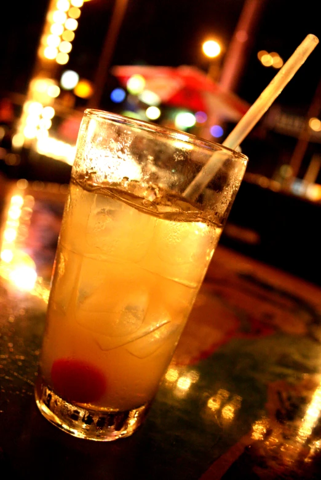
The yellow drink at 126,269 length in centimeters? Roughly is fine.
14

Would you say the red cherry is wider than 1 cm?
yep

